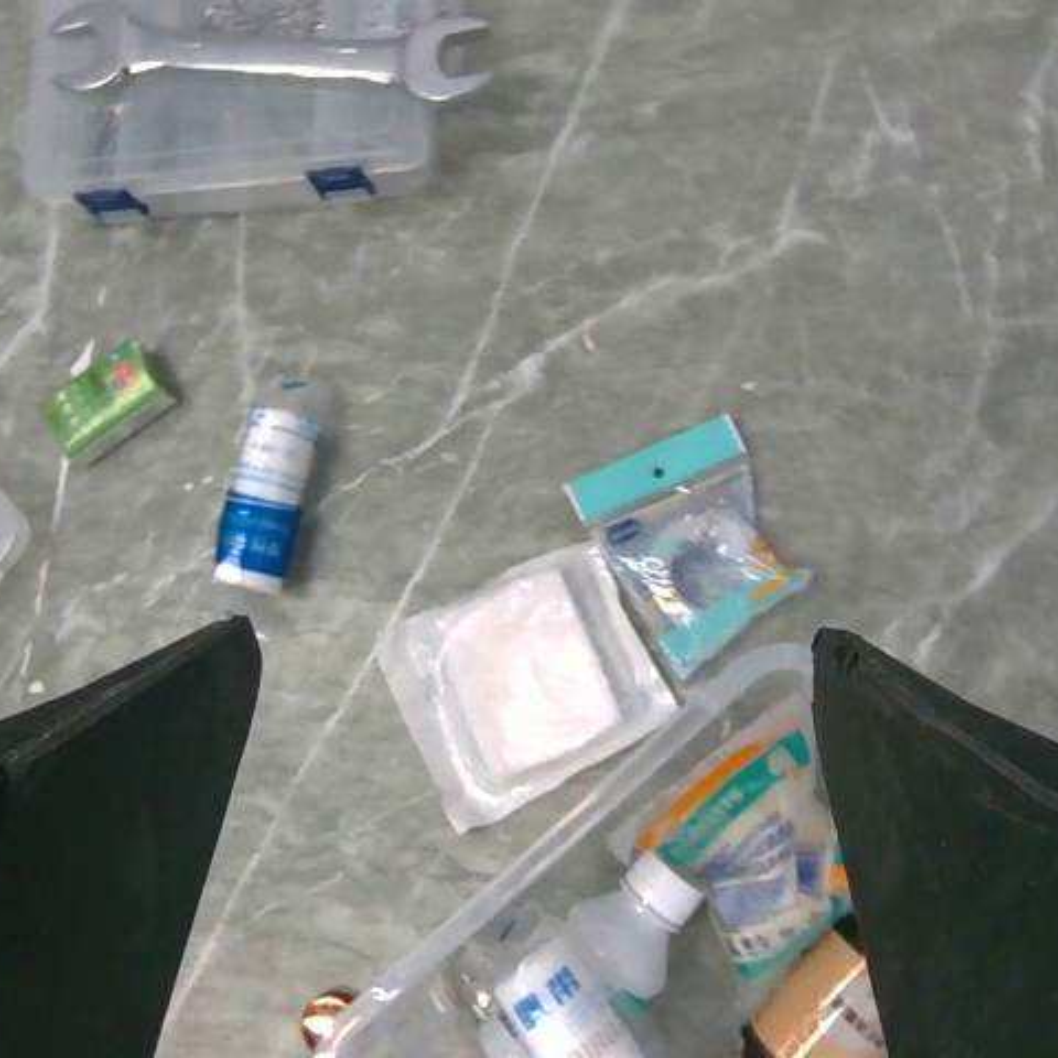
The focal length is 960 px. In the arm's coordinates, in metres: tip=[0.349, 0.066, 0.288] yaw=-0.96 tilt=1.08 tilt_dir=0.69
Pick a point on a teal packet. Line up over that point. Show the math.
Teal packet: pixel (666, 505)
Spot straight below the gripper: (655, 693)
Gap right in the image ≈ 0.007 m
Gap up in the image ≈ 0.082 m
Image right, in the arm's axes = (cos(yaw), sin(yaw)) = (cos(-0.96), sin(-0.96)) = (0.574, -0.819)
Image up, in the arm's axes = (-sin(yaw), cos(yaw)) = (0.819, 0.574)
Move = gap right * image right + gap up * image up = 0.007 * (0.574, -0.819) + 0.082 * (0.819, 0.574) = (0.071, 0.041) m
Goal = tip + move = (0.349, 0.066) + (0.071, 0.041) = (0.420, 0.107) m
Length of the move = sqrt(0.071^2 + 0.041^2) = 0.082 m
Lined up before moving (within 0.02 m)? 0.082 >= 0.02, so no
